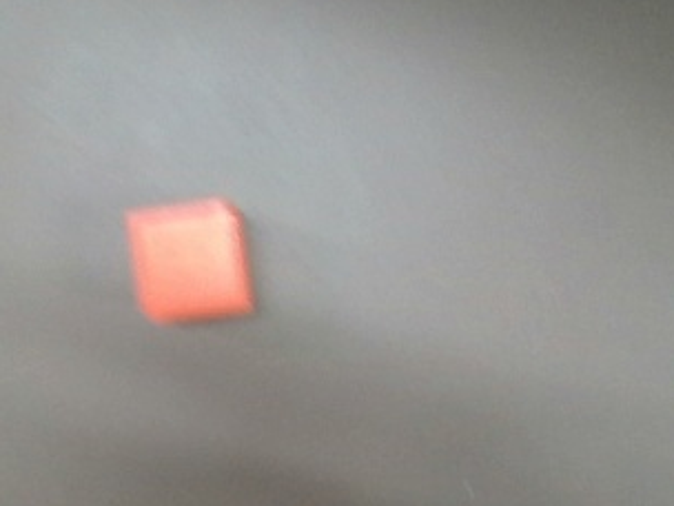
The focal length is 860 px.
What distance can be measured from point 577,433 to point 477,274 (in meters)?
0.101

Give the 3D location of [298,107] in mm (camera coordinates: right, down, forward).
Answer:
(-21, -76, 453)

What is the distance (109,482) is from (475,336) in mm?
211

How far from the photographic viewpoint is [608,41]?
46.4 cm

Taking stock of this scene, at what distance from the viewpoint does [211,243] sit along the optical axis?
0.399 meters

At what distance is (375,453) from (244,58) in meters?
0.221

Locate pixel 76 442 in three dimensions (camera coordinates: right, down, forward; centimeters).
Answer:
(-14.0, 10.2, 45.0)

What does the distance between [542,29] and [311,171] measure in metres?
0.141

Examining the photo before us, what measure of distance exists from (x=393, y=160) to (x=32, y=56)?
199 millimetres

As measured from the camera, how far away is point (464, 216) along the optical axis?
1.515 feet

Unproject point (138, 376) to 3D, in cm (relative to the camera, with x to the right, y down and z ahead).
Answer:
(-10.6, 6.6, 45.2)

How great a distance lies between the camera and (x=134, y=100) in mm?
446

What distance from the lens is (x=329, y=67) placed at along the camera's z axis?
0.453 meters

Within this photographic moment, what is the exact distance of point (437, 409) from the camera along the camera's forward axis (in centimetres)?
46.5

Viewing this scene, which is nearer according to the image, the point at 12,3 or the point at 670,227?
the point at 12,3

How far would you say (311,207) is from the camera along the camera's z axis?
45.5cm

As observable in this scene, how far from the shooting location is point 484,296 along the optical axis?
46.4 cm

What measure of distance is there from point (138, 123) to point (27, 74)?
0.212 ft

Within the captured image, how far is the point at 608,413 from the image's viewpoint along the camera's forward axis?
18.59 inches
